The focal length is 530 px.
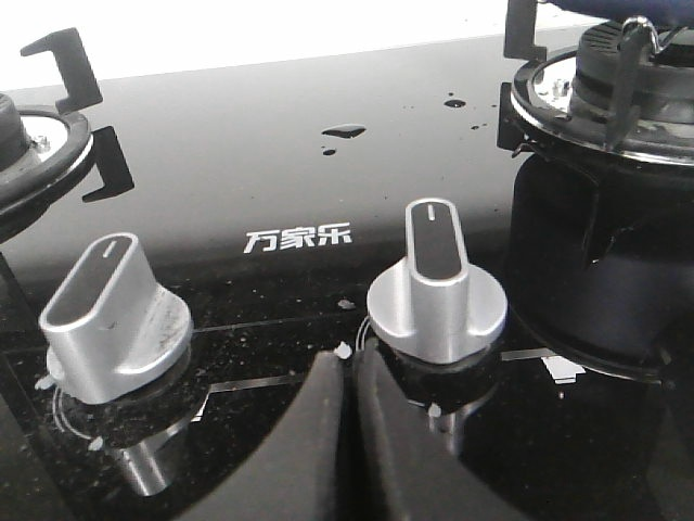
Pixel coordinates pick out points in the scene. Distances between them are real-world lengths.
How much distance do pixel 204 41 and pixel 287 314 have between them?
44.3 cm

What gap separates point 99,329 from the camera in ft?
0.486

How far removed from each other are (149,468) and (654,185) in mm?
227

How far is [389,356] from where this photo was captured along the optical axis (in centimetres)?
15.5

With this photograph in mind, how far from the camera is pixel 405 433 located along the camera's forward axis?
8.1 cm

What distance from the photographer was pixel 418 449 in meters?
0.077

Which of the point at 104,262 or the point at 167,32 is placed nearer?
the point at 104,262

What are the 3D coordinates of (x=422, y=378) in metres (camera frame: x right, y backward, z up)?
(0.022, -0.160, -0.042)

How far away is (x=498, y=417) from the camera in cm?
14.9

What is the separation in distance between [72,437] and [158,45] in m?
0.479

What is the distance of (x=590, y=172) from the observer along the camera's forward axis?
250 millimetres

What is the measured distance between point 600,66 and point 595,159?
52 mm

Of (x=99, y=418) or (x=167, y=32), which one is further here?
(x=167, y=32)

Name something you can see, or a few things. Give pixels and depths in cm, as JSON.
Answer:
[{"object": "silver knob", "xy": [436, 291], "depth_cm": 13.7}]

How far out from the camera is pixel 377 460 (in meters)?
0.074

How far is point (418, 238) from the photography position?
154 mm

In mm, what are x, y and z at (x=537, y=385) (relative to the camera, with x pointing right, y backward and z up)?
(55, -157, -43)

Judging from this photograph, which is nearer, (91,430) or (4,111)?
(91,430)
